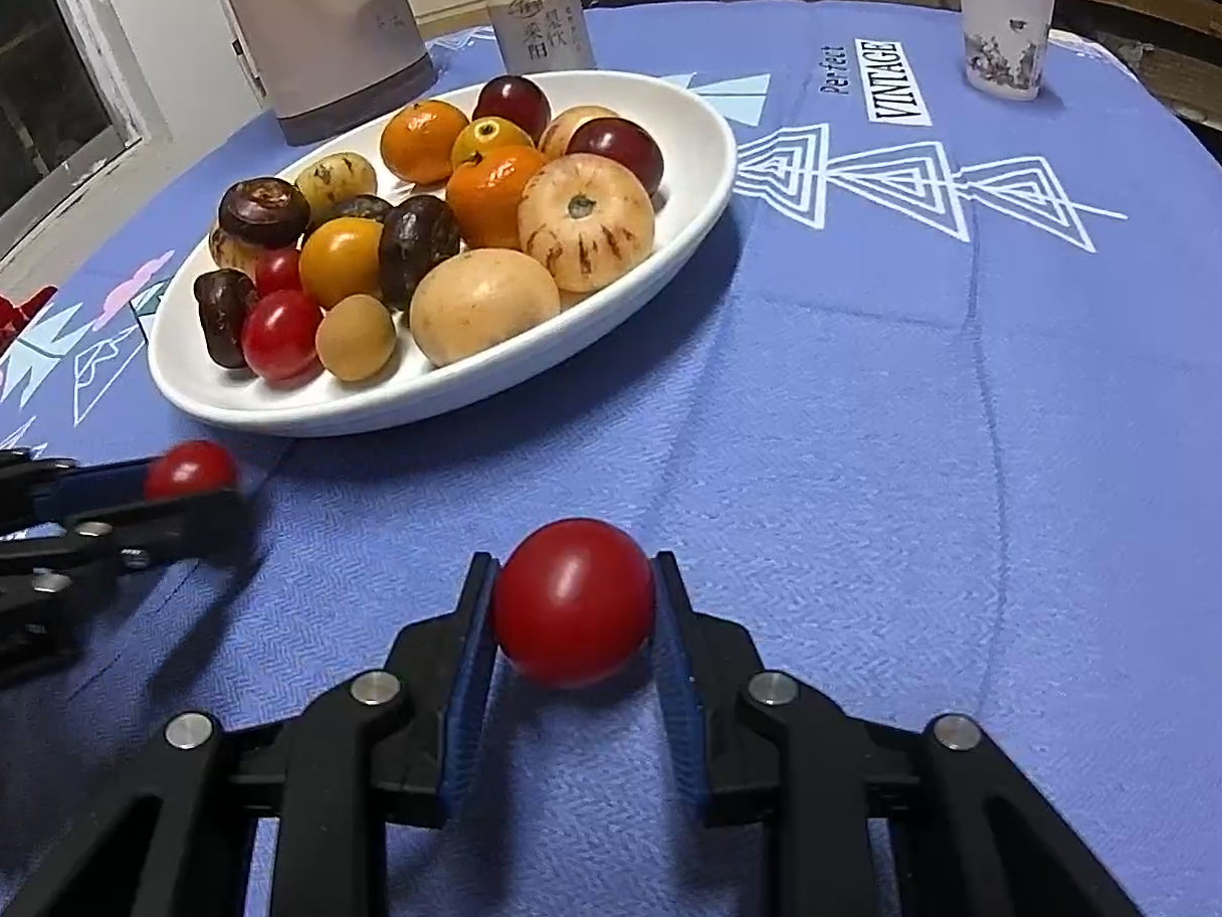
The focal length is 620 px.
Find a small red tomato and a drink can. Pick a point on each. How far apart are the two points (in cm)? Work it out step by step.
Small red tomato: pixel (571, 603), depth ≈ 10.0 cm
Drink can: pixel (538, 14), depth ≈ 34.8 cm
Offset across the image ≈ 30.2 cm
Depth offset = 34.8 - 10.0 = 24.8 cm
Distance = √(offset across the image² + depth offset²) = √(30.2² + 24.8²) = 39.1 cm
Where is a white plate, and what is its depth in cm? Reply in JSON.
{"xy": [693, 136], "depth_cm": 23.2}
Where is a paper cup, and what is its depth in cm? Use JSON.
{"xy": [1007, 5], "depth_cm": 23.2}
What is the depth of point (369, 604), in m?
0.153
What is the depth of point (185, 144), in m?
1.184
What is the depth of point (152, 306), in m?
0.327
